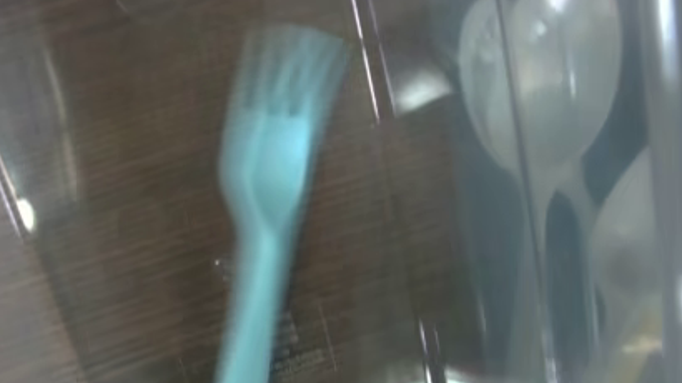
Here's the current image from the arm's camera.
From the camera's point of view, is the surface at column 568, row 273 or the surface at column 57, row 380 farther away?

The surface at column 568, row 273.

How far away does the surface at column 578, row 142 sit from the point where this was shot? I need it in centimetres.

18.8 centimetres.

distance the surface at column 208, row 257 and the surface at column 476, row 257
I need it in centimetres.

9.0 centimetres.

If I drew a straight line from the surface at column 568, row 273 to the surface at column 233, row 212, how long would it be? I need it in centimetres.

12.1 centimetres.

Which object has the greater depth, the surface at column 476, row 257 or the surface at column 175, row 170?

The surface at column 476, row 257.

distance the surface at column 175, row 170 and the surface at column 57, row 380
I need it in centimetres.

7.5 centimetres.

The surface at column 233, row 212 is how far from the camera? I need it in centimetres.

16.3 centimetres.

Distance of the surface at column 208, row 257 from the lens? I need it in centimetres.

16.3 centimetres.

